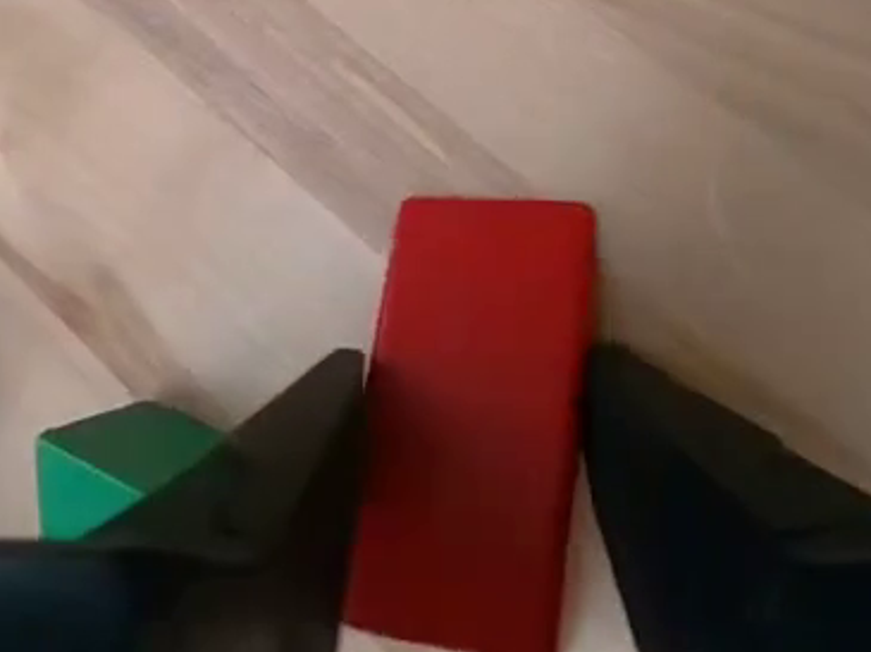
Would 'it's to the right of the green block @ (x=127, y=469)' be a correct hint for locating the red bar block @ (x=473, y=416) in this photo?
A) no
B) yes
B
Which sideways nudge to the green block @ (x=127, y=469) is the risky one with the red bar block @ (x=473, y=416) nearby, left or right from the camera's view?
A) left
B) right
B
